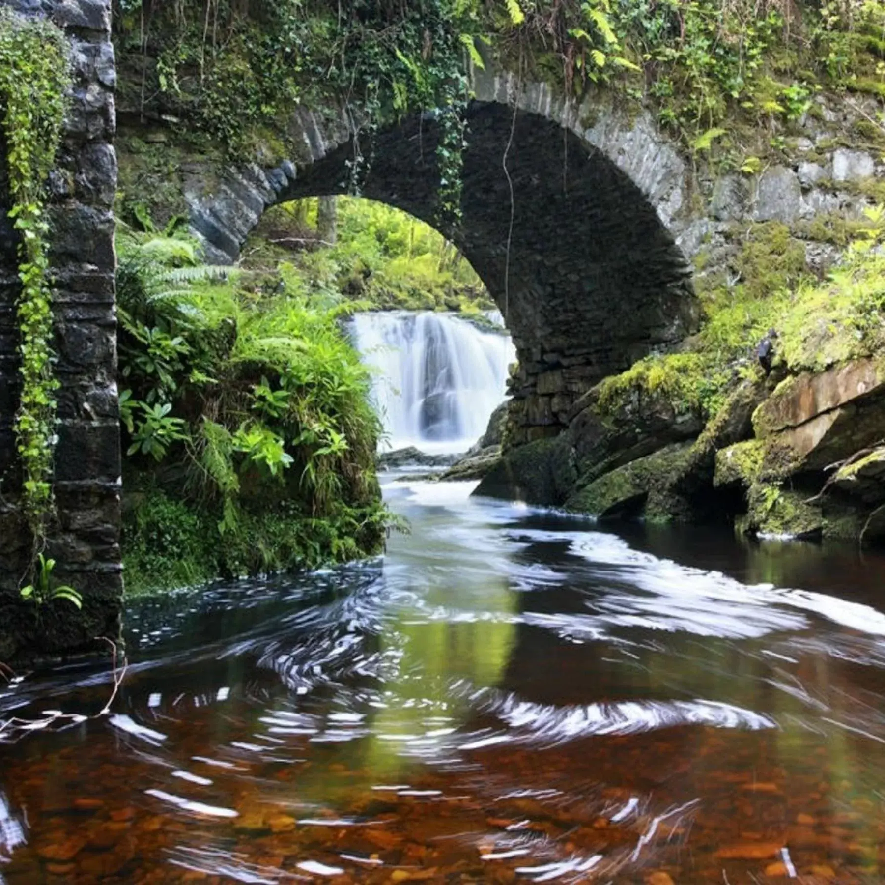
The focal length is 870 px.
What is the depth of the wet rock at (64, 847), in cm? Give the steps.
Opposite edges: (41, 845), (84, 845)
True span ≈ 9.2 cm
Span in the image = 84 - 41 = 43 px
Distance = focal length * true span / span in the image = 870 * 9.2 / 43 = 186.1 cm
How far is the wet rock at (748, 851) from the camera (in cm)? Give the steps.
Opposite edges: (715, 851), (780, 850)
True span ≈ 13.9 cm
Span in the image = sqrt((780 - 715)^2 + (851 - 850)^2) = 65 px
Distance = focal length * true span / span in the image = 870 * 13.9 / 65 = 186.0 cm
